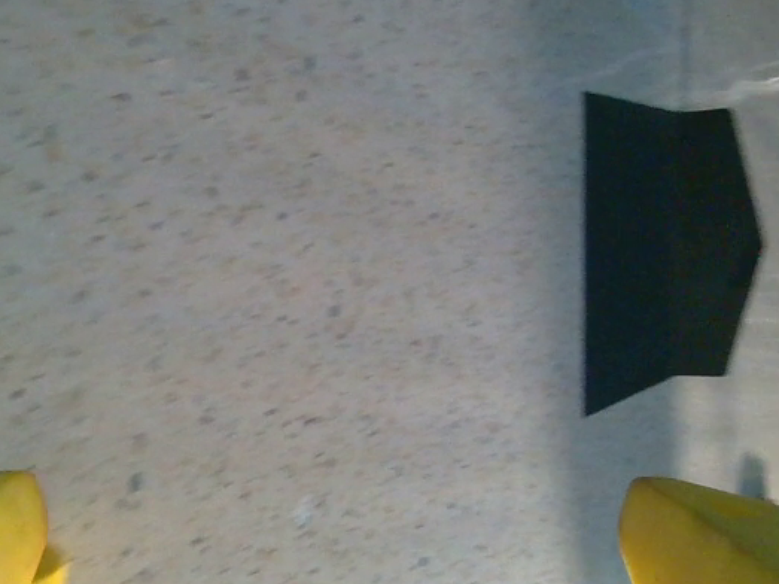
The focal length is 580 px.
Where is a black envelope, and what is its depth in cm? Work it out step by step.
Position in the image: (673, 239)
Opposite edges: (672, 112), (672, 376)
Span in the image = 376 - 112 = 264 px
True span ≈ 17.3 cm
Depth = focal length * true span / span in the image = 580 * 17.3 / 264 = 38.0 cm
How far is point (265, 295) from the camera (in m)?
0.187
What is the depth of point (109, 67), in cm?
15.3
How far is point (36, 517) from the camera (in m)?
0.094
